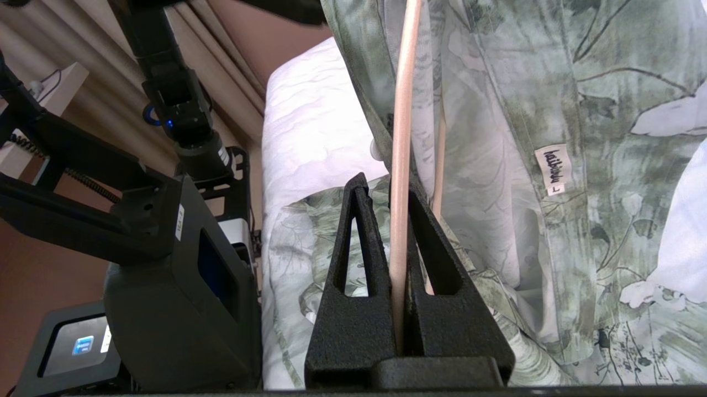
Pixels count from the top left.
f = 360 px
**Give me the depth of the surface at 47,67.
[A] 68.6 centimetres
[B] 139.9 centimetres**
[B] 139.9 centimetres

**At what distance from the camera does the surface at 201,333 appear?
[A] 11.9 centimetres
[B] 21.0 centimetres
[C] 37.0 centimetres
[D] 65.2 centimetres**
[C] 37.0 centimetres

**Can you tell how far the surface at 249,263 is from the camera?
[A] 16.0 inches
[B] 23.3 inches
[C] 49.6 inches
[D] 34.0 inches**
[B] 23.3 inches

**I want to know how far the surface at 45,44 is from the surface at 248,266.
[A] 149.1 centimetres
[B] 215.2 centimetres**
[A] 149.1 centimetres

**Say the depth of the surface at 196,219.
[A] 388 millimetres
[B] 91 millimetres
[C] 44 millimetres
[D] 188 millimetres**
[A] 388 millimetres

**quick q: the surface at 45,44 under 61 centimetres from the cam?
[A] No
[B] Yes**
[A] No

